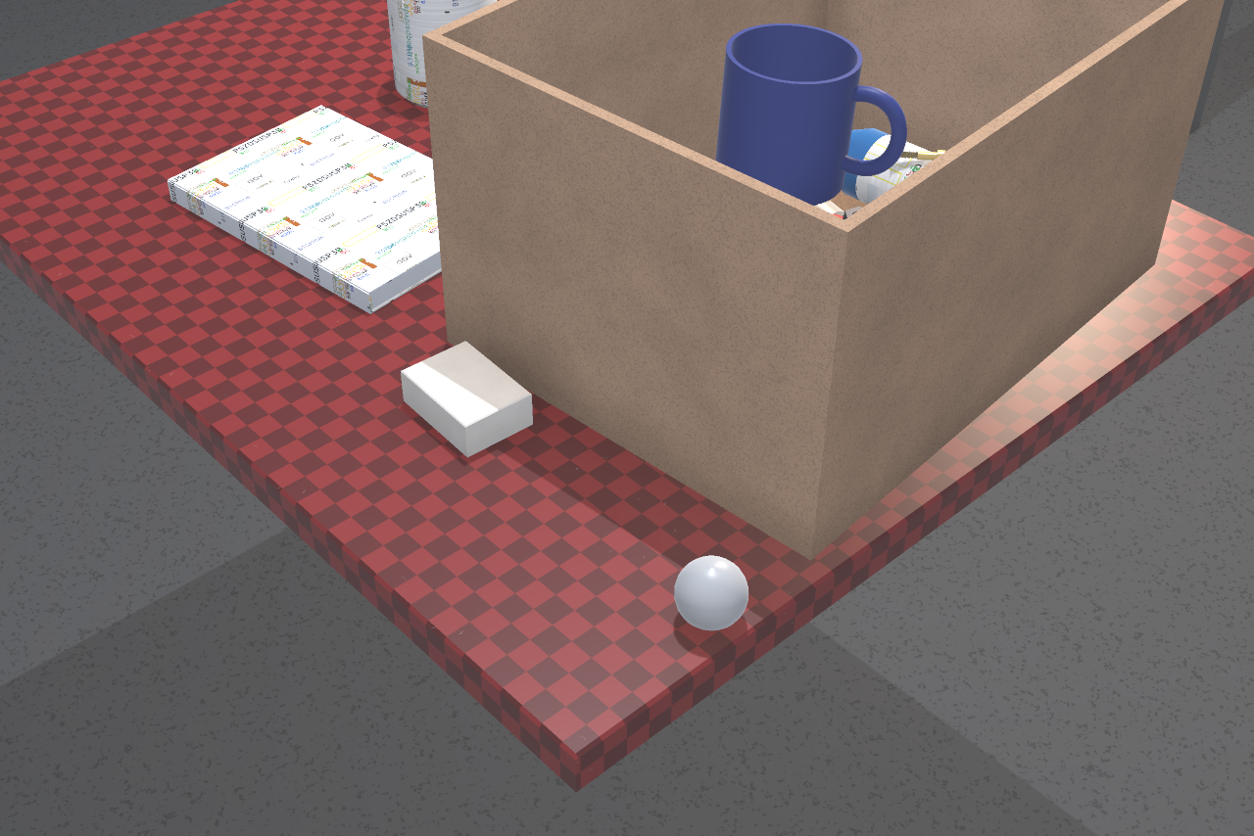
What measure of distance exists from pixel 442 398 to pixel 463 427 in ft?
0.095

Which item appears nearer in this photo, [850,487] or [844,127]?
[850,487]

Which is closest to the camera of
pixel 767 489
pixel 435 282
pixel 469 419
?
pixel 767 489

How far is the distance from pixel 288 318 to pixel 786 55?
37.2 centimetres

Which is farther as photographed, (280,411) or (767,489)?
(280,411)

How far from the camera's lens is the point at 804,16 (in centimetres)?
119.0

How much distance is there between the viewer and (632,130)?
2.729 feet

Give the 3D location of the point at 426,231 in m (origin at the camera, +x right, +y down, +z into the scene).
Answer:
(-0.141, -0.131, 1.124)

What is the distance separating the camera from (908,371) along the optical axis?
88.6 cm

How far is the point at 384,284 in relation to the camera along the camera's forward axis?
1076mm

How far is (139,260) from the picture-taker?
3.689ft

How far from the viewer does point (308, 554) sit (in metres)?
1.914

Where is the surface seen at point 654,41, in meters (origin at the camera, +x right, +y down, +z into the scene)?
(0.019, -0.251, 1.067)

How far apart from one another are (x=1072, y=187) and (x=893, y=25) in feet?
0.922

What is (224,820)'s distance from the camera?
162.1cm

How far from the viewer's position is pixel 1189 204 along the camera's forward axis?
252.5cm

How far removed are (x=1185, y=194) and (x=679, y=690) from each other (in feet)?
6.500

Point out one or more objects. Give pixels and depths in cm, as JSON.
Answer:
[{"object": "mug", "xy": [797, 116], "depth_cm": 96.6}, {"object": "book", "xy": [325, 205], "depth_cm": 115.0}]
